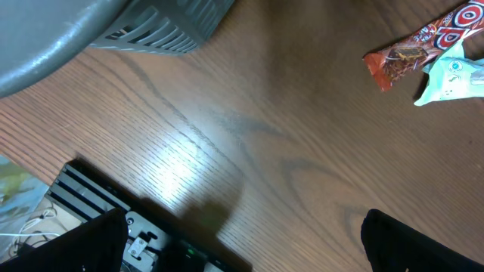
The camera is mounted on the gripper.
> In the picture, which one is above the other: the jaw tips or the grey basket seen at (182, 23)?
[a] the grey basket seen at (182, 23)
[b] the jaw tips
a
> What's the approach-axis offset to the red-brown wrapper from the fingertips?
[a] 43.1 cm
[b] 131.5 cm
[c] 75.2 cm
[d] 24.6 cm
d
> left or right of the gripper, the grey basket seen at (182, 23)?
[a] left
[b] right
a
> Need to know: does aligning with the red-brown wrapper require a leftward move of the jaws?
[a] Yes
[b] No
b
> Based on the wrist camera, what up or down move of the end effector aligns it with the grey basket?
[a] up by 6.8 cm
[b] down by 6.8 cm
a
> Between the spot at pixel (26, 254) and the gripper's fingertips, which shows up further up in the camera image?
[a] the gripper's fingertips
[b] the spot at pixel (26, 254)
a
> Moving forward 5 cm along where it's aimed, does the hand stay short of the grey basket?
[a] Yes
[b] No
a
